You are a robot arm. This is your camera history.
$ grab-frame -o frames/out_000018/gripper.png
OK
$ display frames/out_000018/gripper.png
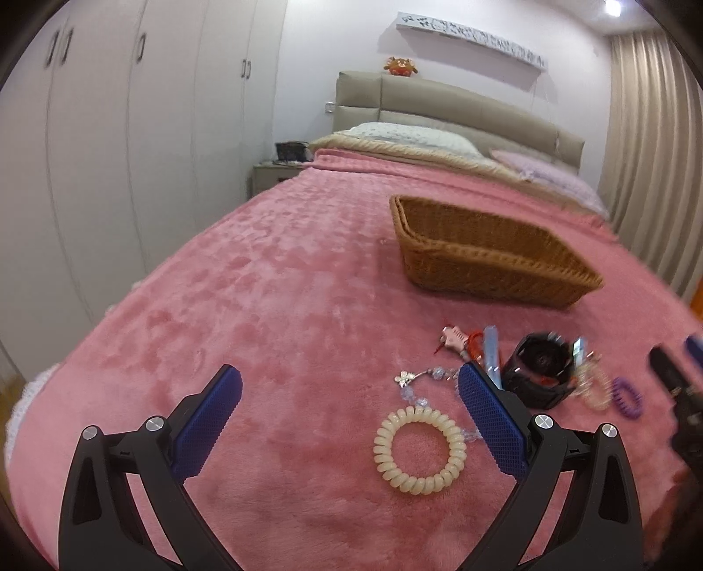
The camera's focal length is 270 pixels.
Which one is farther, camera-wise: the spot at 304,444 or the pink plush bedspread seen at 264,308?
The pink plush bedspread seen at 264,308 is deeper.
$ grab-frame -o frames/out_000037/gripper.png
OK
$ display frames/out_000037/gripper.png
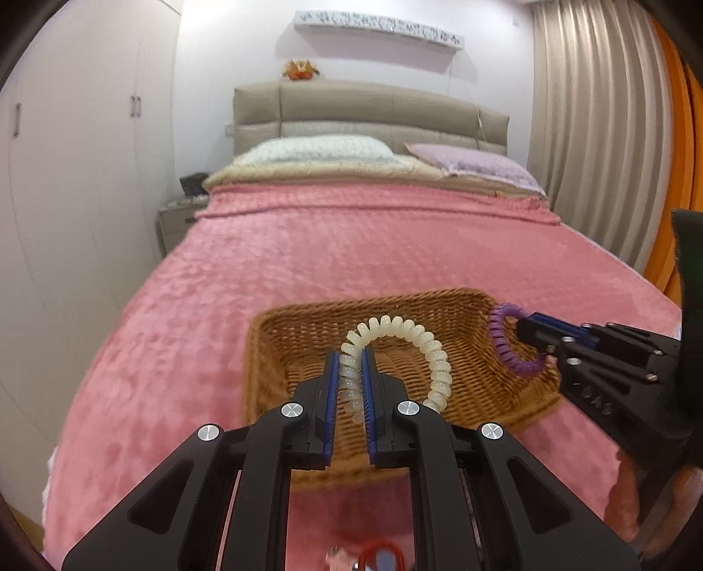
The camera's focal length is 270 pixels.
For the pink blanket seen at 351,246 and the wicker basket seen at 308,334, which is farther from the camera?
The farther one is the pink blanket.
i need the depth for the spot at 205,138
The spot at 205,138 sits about 1425 mm away.
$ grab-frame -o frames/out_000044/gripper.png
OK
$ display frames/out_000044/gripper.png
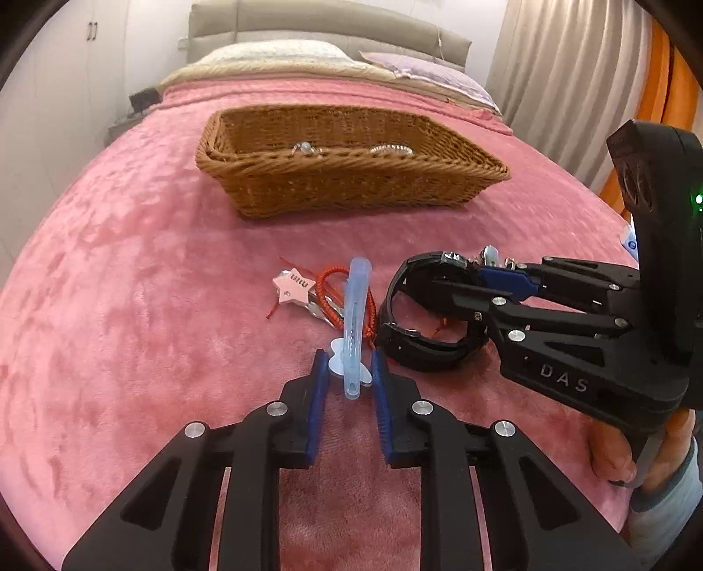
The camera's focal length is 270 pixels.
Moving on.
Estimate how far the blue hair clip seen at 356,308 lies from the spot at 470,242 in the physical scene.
About 146 mm.
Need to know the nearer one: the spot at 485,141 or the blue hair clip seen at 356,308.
Going with the blue hair clip seen at 356,308.
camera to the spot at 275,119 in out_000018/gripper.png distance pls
About 1712 mm from the camera.
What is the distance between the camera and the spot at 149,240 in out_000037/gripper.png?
Roughly 1258 mm.
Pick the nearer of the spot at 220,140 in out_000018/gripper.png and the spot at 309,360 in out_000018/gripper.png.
Closer: the spot at 309,360 in out_000018/gripper.png
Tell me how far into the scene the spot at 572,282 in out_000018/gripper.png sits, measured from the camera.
The depth is 229 mm.
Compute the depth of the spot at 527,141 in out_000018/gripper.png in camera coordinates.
Estimated at 1374 mm.
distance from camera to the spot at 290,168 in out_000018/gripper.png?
Depth: 1566 mm.
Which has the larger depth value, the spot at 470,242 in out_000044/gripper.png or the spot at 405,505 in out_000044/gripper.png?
The spot at 470,242 in out_000044/gripper.png sits farther back.
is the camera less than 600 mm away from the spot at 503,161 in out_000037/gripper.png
Nope
